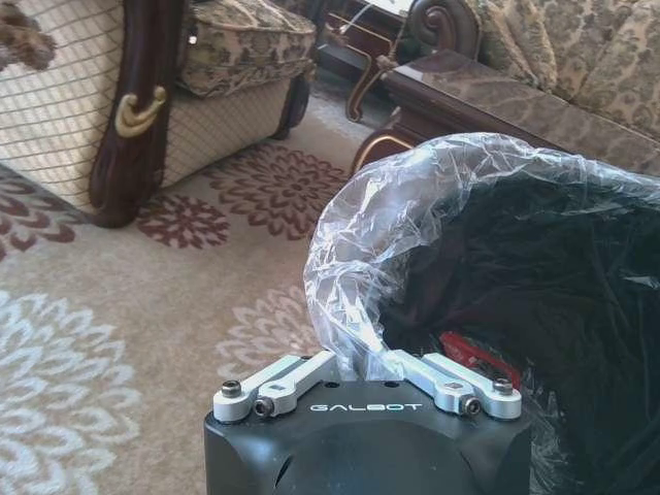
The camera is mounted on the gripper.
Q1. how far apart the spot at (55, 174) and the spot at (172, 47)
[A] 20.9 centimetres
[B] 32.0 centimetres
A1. B

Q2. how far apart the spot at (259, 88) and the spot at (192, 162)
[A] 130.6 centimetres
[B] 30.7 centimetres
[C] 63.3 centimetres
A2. B

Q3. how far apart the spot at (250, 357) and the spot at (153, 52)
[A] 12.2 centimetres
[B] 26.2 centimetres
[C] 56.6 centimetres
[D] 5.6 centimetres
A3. C

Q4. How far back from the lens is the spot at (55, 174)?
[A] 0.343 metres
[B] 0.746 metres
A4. B

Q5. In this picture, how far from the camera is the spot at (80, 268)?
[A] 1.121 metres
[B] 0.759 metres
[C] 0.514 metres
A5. B

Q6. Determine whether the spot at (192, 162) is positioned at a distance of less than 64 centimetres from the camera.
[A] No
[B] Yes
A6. A

